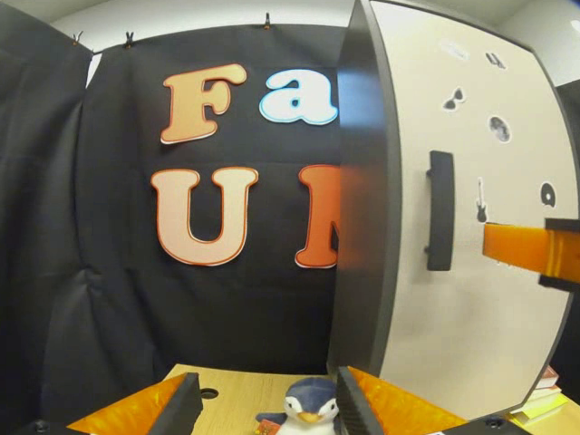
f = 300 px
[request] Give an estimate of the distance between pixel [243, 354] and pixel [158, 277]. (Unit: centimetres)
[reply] 38.0 cm
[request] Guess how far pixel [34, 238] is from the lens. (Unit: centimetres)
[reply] 58.6 cm
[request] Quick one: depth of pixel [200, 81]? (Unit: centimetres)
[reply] 84.8 cm
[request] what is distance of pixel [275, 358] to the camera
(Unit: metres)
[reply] 0.779 m
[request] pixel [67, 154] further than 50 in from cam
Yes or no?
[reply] No
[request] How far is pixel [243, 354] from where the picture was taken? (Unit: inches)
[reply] 30.9 in
